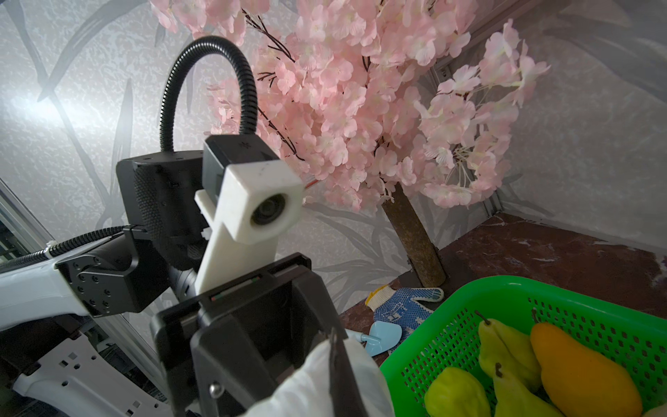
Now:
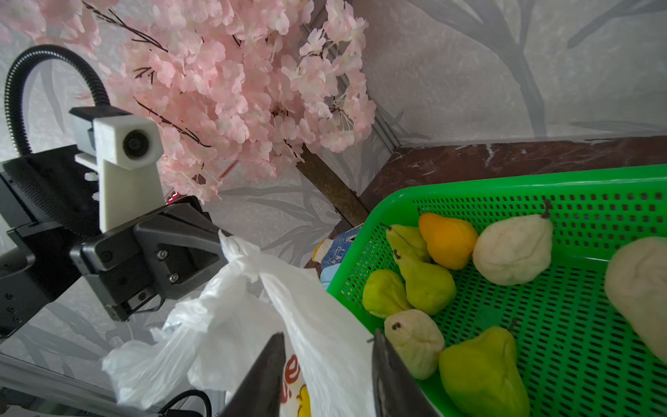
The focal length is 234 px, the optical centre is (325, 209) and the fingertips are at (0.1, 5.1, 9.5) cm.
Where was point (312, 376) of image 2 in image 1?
out of view
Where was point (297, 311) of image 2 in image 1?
out of view
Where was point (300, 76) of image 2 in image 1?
[435, 116]
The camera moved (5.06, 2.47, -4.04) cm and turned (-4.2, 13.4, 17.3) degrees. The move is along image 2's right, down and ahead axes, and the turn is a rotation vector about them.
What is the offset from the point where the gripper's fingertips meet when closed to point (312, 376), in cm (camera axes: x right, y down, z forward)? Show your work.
Match in image 1: out of view, so can't triangulate
Depth by eye ≈ 12.4 cm
Right of the camera ≈ -0.7 cm
Down from the camera ≈ 8.3 cm
From the fingertips = (right, down, depth) - fingertips = (-0.7, 8.3, 12.4) - (0.1, 5.1, 9.5) = (-0.8, 3.2, 2.9) cm
If I closed now, would that point be between the fingertips? no
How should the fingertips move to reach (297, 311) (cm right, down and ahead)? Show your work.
Match in image 1: out of view, so can't triangulate
Depth by eye ≈ 13.5 cm
Right of the camera ≈ -1.6 cm
Down from the camera ≈ 5.4 cm
From the fingertips = (right, down, depth) - fingertips = (-1.6, 5.4, 13.5) - (0.1, 5.1, 9.5) = (-1.7, 0.3, 4.0) cm
If I closed now, would that point be between the fingertips? no
